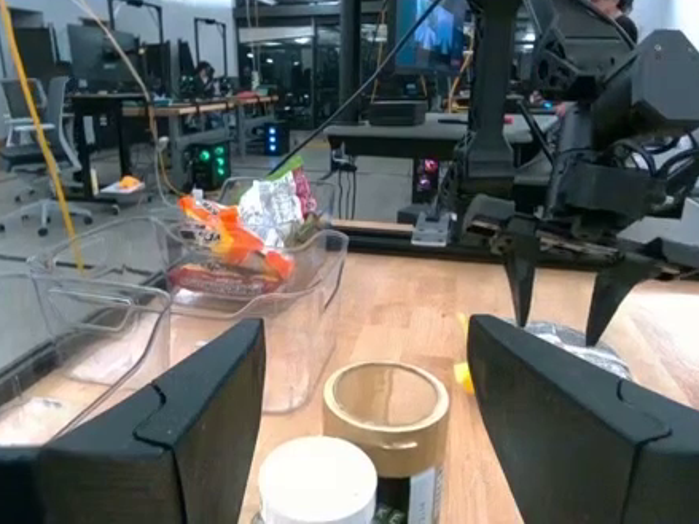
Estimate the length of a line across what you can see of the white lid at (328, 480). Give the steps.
Actual span ~ 4.3 cm
Opposite edges: (258, 480), (376, 480)
Span in the image = 376 - 258 = 118 px
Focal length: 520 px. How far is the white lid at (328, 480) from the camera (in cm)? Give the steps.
Depth = focal length * actual span / span in the image = 520 * 4.3 / 118 = 18.9 cm
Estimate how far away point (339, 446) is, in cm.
20.2
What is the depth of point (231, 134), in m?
5.131
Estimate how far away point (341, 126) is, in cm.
121.7
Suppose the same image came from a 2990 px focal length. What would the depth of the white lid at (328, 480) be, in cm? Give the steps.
Depth = focal length * actual span / span in the image = 2990 * 4.3 / 118 = 109.0 cm
